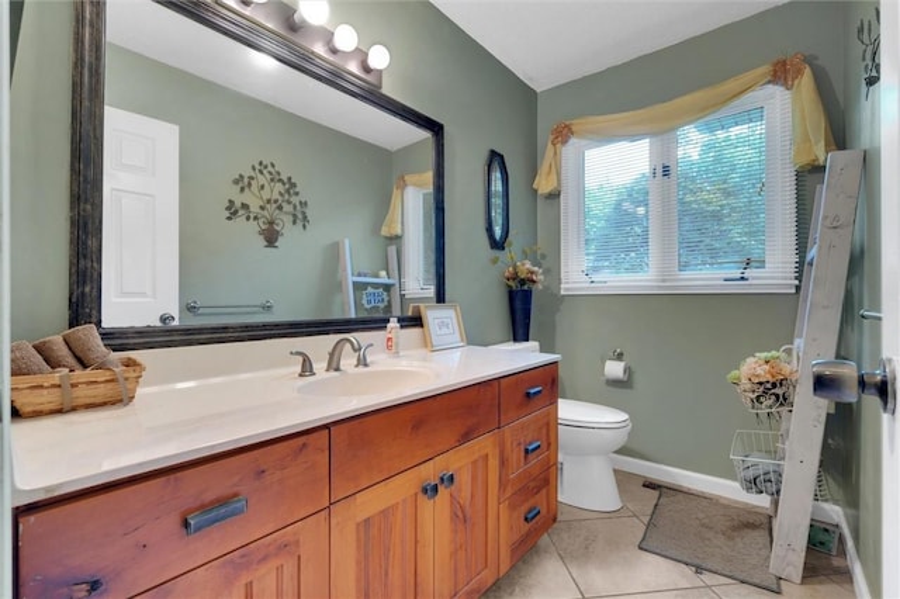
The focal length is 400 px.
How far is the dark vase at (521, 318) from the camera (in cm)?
243.6
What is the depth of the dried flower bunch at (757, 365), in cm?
161.9
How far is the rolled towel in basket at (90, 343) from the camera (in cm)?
87.8
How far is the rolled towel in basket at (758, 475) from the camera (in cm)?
173.0
